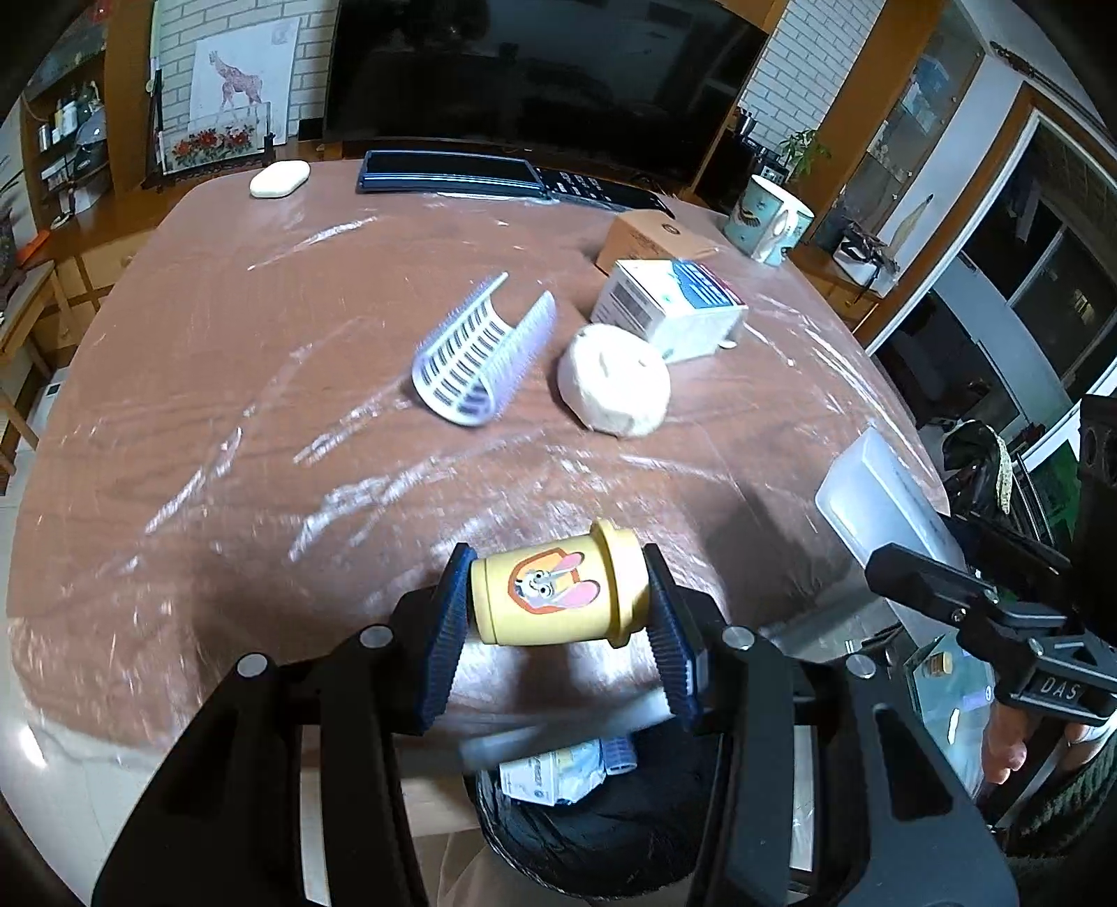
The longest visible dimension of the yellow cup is 0.043 m.
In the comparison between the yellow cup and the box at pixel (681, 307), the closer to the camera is the yellow cup.
